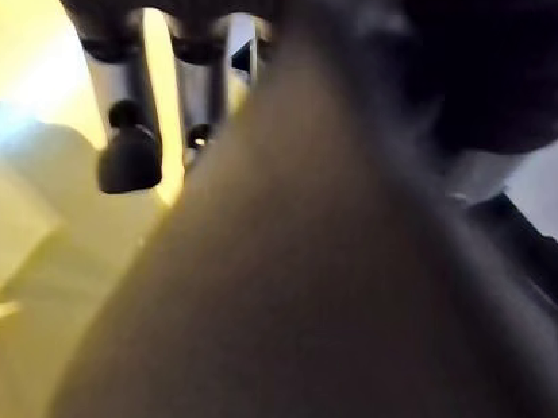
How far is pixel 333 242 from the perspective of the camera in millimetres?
53

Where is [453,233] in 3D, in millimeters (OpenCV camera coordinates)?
(22, 4, 58)

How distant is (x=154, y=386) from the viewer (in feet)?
0.186

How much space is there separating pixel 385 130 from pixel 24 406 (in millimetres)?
143

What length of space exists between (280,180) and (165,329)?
0.027 meters

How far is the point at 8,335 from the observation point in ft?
0.439

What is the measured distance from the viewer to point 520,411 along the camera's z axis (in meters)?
0.045

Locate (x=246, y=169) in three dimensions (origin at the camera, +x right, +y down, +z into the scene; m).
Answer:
(-0.004, -0.005, 0.055)

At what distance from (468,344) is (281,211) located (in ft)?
0.089

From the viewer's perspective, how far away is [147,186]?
3.70 inches

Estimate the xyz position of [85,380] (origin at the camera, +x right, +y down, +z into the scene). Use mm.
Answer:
(-32, 28, 63)

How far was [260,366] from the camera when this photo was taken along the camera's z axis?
52 mm

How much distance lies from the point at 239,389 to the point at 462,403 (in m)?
0.026

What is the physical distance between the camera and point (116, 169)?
0.297 ft

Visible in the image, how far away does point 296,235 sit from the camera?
0.170ft

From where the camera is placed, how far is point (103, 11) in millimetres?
63

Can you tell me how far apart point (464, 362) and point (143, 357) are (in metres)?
0.043
